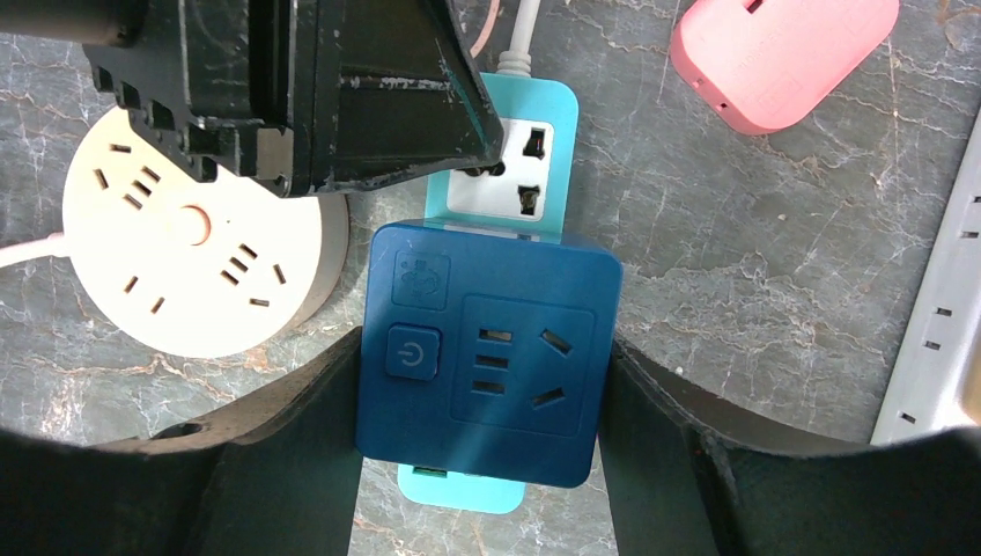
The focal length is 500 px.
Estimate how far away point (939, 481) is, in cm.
3.8
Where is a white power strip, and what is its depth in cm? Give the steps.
Location: (209, 260)
Endpoints: (63, 200), (323, 301)
Span in pixels = √((323 - 63)² + (301 - 200)²) = 279 px
Real span ≈ 10.1 cm
Distance = focal length × real span / span in pixels = 500 × 10.1 / 279 = 18.1 cm
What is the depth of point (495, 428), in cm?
11.9
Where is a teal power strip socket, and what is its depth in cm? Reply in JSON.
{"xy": [513, 197], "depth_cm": 17.3}
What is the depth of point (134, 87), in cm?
10.1
